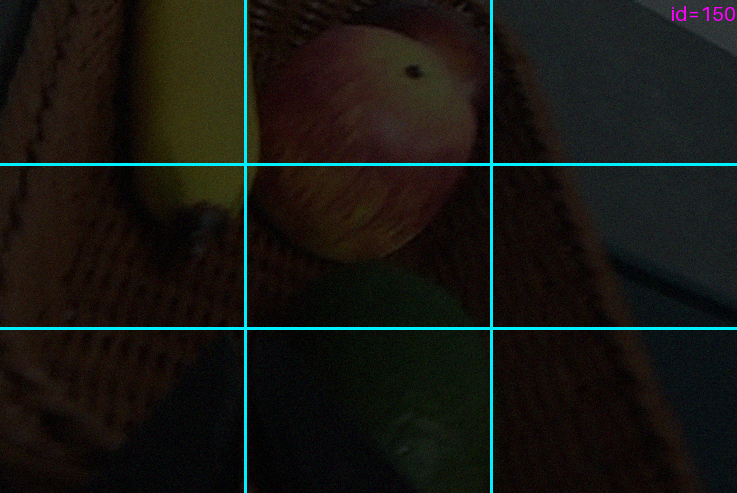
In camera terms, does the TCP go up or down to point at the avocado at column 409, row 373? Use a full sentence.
In my own camera frame, to point at the avocado at column 409, row 373 I have to go down.
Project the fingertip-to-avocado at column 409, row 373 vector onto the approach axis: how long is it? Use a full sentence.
The axial distance from the jaws to the avocado at column 409, row 373 is 0.094 metres.
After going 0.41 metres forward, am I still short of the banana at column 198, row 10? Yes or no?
No
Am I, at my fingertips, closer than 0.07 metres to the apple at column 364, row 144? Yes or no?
No
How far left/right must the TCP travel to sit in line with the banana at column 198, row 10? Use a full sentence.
Laterally, the banana at column 198, row 10 lies away from the gripper tips by 0.017 metres left.
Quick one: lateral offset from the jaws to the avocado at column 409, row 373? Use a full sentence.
Measured sideways from the fingers, the position of the avocado at column 409, row 373 is 0.036 metres right.
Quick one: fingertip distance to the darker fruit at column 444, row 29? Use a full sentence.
Right now, the darker fruit at column 444, row 29 is 0.258 metres from the gripper tips.
